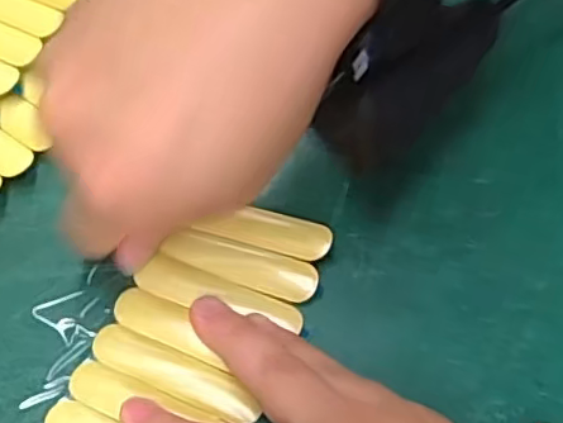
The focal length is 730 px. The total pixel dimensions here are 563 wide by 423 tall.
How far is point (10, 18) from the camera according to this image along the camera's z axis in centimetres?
30.1

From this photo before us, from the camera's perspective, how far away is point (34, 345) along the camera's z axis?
24.4 cm

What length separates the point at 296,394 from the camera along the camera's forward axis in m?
0.201

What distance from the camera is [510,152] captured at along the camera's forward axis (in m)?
0.293

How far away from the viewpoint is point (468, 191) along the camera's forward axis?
282mm

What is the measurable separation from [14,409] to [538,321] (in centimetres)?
18.3

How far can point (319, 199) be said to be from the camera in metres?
0.273

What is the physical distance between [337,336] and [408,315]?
0.027 meters

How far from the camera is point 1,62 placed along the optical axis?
0.290m

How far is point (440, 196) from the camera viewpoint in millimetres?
280

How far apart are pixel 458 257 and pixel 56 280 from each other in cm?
14.5

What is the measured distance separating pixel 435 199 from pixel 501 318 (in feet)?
0.171

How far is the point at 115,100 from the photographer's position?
0.195 m

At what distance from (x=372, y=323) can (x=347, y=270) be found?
2.2cm

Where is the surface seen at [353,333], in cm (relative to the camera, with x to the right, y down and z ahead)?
(2.5, 4.3, 25.1)

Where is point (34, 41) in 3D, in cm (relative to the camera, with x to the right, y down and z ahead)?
(-9.6, -6.5, 29.5)

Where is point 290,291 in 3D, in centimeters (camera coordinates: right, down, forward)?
(0.3, 2.9, 25.5)

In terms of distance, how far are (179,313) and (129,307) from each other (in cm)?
1.7
